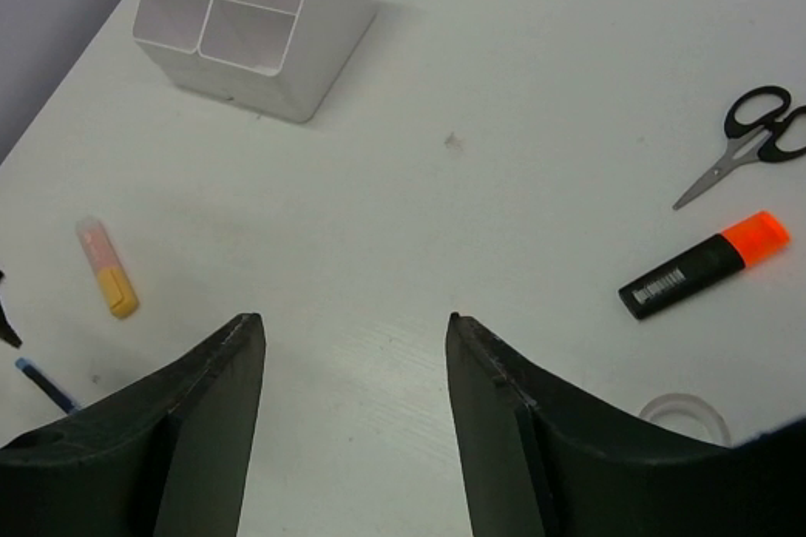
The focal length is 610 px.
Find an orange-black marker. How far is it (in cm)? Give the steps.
Location: (755, 238)
Endpoints: (625, 304), (782, 226)
Span in pixels = √((782 − 625)² + (304 − 226)²) = 175 px
True span ≈ 10.6 cm
Distance from the camera = focal length × true span / span in pixels = 610 × 10.6 / 175 = 36.9 cm
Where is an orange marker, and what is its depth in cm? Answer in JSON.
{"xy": [111, 276], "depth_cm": 53.5}
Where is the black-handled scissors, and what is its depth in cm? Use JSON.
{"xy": [743, 151], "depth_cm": 41.9}
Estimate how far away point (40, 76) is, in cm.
71.7
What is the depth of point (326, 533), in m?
0.397
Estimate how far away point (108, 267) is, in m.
0.544
